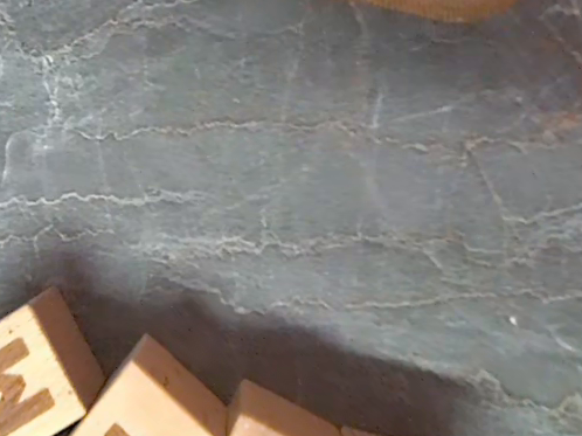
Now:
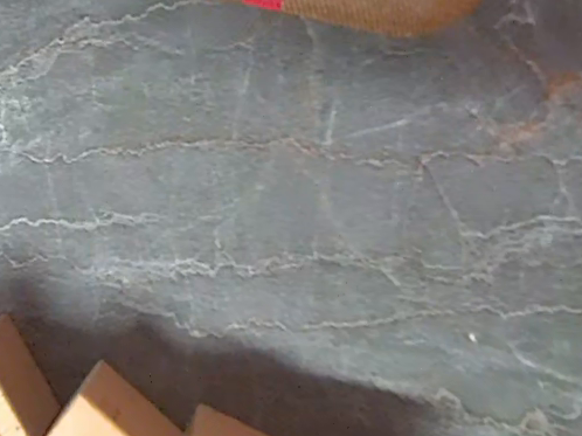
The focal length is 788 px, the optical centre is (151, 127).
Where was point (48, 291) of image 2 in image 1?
[96, 265]
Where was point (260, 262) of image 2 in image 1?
[305, 241]
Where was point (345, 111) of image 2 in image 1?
[391, 96]
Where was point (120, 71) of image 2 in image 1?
[172, 53]
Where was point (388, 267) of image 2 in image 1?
[431, 249]
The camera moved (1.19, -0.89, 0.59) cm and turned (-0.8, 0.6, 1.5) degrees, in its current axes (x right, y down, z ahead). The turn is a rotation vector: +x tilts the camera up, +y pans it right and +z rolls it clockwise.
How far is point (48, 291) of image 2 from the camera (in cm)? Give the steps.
In image 1: (96, 265)
Lens distortion: small, but non-square pixels can throw off triangulation
Depth ≈ 22.4 cm
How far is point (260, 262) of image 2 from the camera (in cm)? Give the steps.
In image 1: (305, 241)
Lens distortion: small, but non-square pixels can throw off triangulation
Depth ≈ 21.7 cm
